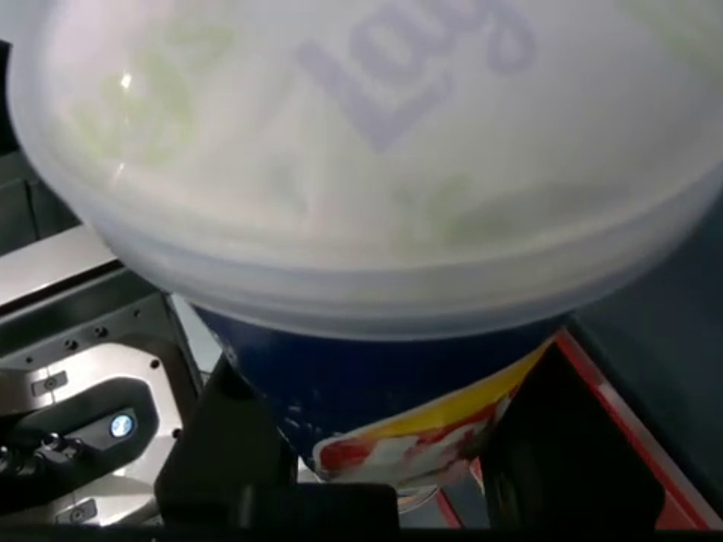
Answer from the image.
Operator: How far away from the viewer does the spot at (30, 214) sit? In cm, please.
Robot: 41.8
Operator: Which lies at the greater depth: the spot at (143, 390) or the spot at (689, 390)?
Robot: spot at (143, 390)
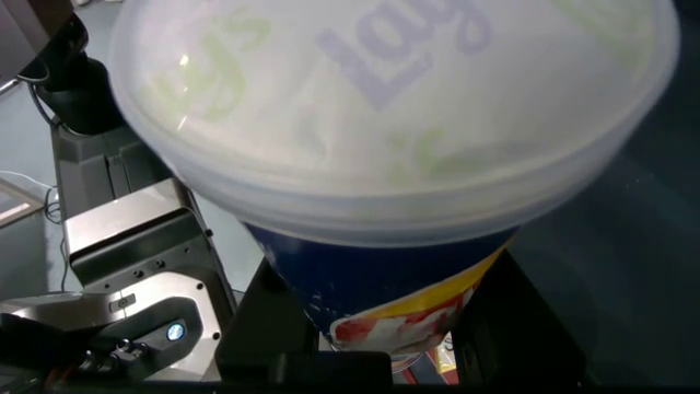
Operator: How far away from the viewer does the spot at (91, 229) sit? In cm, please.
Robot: 40.6
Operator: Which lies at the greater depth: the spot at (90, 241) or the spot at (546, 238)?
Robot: spot at (90, 241)
